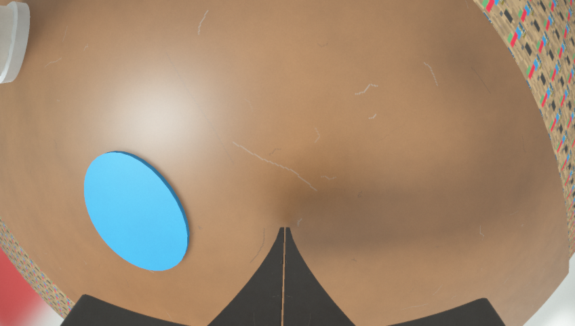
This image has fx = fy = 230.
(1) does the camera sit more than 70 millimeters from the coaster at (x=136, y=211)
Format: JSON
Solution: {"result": true}
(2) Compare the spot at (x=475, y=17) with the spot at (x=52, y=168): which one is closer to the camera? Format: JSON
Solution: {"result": "spot at (x=475, y=17)"}
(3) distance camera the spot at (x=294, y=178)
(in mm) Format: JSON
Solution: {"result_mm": 134}
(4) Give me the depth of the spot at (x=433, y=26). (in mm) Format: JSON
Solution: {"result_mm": 103}
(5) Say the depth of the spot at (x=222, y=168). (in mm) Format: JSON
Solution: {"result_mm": 133}
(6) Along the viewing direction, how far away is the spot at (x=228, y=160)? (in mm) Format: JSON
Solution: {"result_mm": 131}
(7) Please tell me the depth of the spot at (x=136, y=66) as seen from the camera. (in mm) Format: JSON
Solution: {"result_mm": 115}
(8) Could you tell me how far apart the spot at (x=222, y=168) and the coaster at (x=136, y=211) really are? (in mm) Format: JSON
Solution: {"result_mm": 77}
